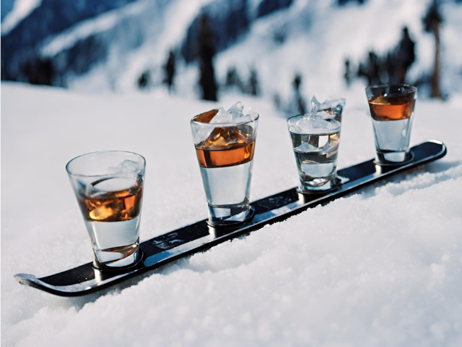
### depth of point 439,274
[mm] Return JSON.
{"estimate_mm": 413}

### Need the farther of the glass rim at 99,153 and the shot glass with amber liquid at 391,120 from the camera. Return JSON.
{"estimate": "shot glass with amber liquid"}

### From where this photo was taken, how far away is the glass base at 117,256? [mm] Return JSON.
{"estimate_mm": 447}

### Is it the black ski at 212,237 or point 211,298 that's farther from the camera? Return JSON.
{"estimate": "black ski at 212,237"}

